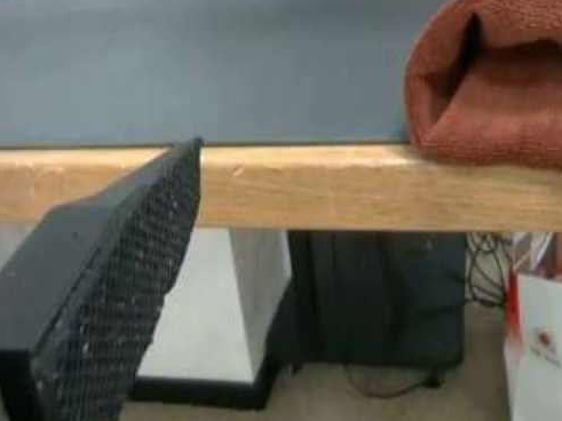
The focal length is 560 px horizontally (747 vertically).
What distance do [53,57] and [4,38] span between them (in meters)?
0.097

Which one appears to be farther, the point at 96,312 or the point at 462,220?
the point at 462,220

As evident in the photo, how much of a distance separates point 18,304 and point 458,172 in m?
0.135

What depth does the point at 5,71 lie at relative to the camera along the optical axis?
1.123 feet

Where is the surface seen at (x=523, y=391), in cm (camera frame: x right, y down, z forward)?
(41.3, 23.3, 91.7)

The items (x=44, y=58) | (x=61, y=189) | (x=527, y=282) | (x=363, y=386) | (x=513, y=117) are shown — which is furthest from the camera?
(x=363, y=386)

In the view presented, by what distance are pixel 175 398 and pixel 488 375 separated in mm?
645

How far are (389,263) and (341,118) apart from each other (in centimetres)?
115.9

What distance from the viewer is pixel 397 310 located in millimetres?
1222

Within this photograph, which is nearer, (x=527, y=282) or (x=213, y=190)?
(x=213, y=190)

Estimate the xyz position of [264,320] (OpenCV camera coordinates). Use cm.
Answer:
(-2.5, 17.5, 124.7)

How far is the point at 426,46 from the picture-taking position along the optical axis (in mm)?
181

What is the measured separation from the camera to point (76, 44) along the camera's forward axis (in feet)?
1.239

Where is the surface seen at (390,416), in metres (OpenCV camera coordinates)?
(0.212, 0.291, 1.067)

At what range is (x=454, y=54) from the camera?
0.183 meters

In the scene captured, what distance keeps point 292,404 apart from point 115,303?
110.3 cm

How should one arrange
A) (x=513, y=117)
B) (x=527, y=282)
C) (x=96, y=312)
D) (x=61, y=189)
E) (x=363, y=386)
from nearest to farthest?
1. (x=96, y=312)
2. (x=513, y=117)
3. (x=61, y=189)
4. (x=527, y=282)
5. (x=363, y=386)

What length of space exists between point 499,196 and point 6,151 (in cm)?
19.2

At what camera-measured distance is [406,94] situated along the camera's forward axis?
185 mm

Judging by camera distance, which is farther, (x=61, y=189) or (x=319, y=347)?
(x=319, y=347)

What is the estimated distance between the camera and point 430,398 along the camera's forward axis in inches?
42.22

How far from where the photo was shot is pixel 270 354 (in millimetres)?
1240

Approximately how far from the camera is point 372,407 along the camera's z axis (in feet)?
3.602
